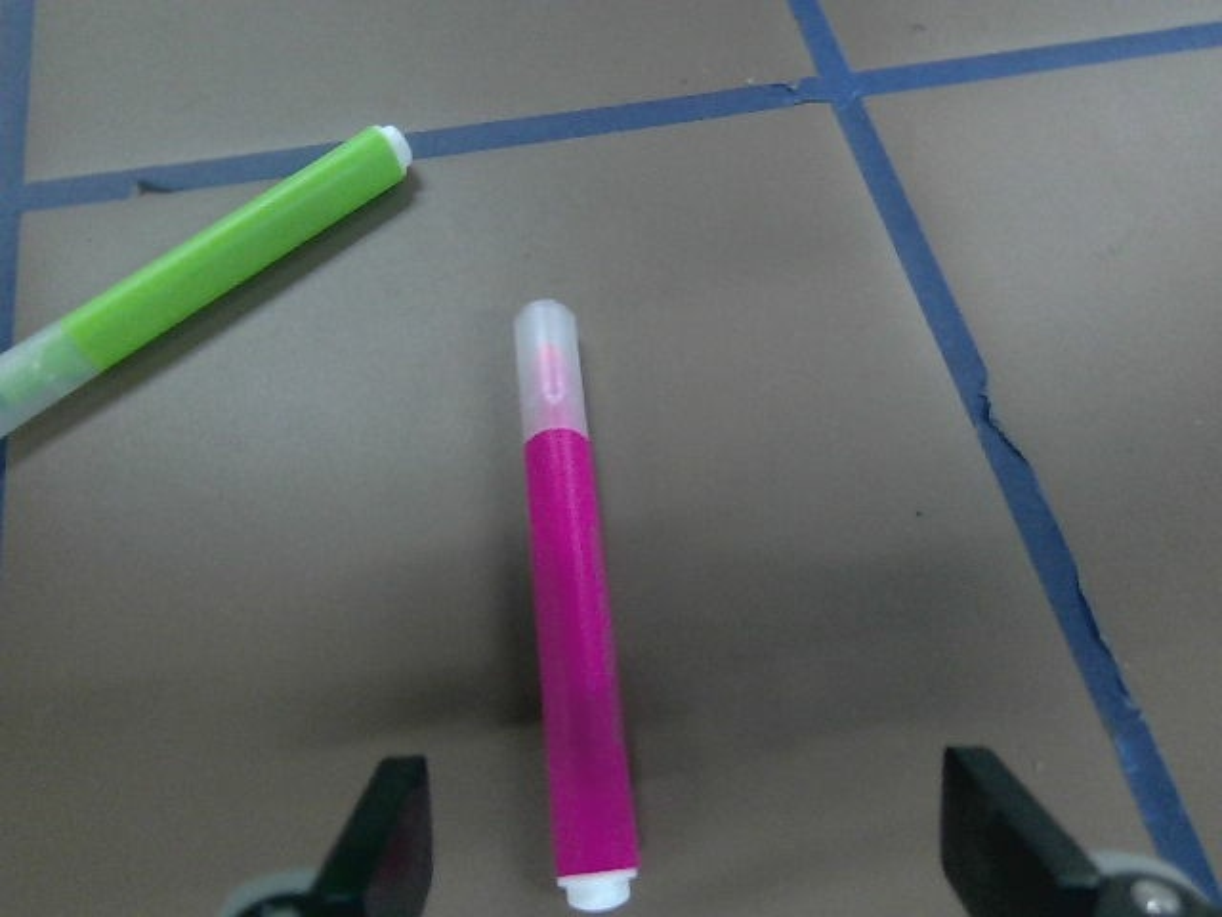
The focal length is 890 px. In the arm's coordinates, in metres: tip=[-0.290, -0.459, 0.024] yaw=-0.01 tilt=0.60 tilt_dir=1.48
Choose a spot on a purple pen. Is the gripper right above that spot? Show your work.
Purple pen: at (583, 721)
Where the gripper would land: (667, 795)
Gap right in the image ≈ -0.017 m
Gap up in the image ≈ 0.013 m
Image right, in the arm's axes = (cos(yaw), sin(yaw)) = (cos(-0.01), sin(-0.01)) = (1.000, -0.010)
Image up, in the arm's axes = (-sin(yaw), cos(yaw)) = (0.010, 1.000)
Move = gap right × image right + gap up × image up = -0.017 × (1.000, -0.010) + 0.013 × (0.010, 1.000) = (-0.017, 0.013) m
Goal = tip + move = (-0.290, -0.459) + (-0.017, 0.013) = (-0.307, -0.446) m
Distance to move = √((-0.017)² + 0.013²) = 0.021 m
Lined up (within 0.02 m)? 0.021 ≥ 0.02, so no
